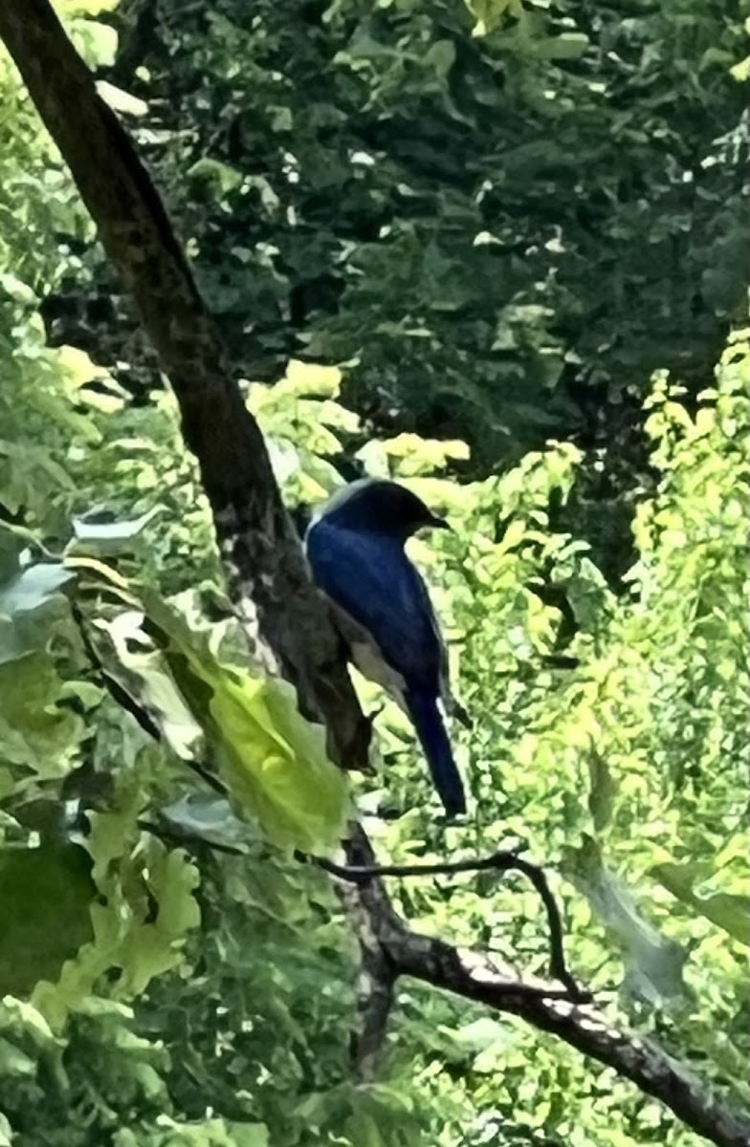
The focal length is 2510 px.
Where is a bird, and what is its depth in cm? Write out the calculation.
Position in the image: (389, 609)
Endpoints: (345, 486), (456, 815)
Apparent span = √((456 − 345)² + (815 − 486)²) = 347 px
True span ≈ 16.0 cm
Distance from the camera = focal length × true span / apparent span = 2510 × 16.0 / 347 = 115.7 cm
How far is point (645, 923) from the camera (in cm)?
114.5
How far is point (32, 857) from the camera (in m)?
0.787
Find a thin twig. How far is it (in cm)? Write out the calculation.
Position in the image: (479, 866)
Endpoints: (320, 856), (562, 928)
Apparent span = √((562 − 320)² + (928 − 856)²) = 252 px
True span ≈ 10.7 cm
Distance from the camera = focal length × true span / apparent span = 2510 × 10.7 / 252 = 106.6 cm
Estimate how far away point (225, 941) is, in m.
1.120
